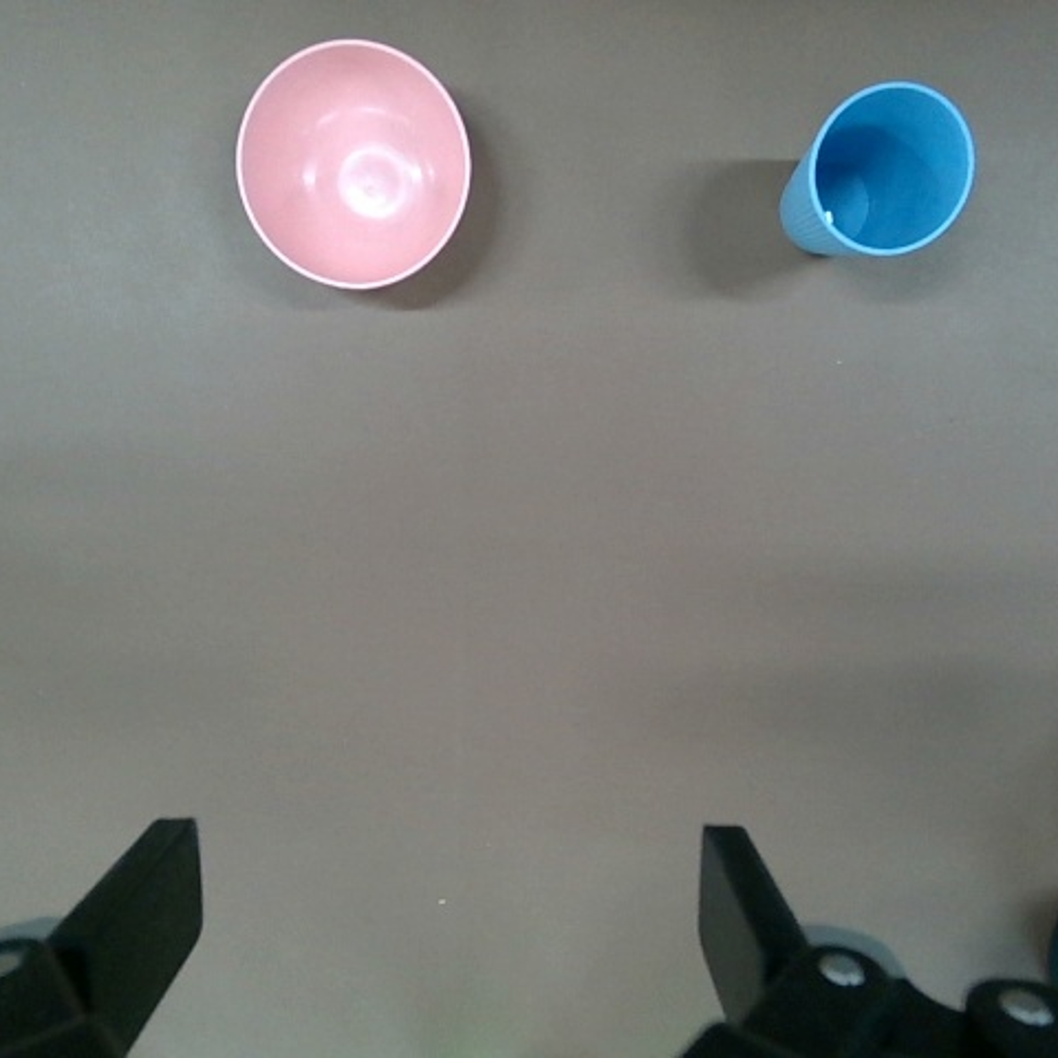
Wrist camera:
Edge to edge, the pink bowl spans 137 millimeters.
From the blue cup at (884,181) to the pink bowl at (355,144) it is 321 millimeters.
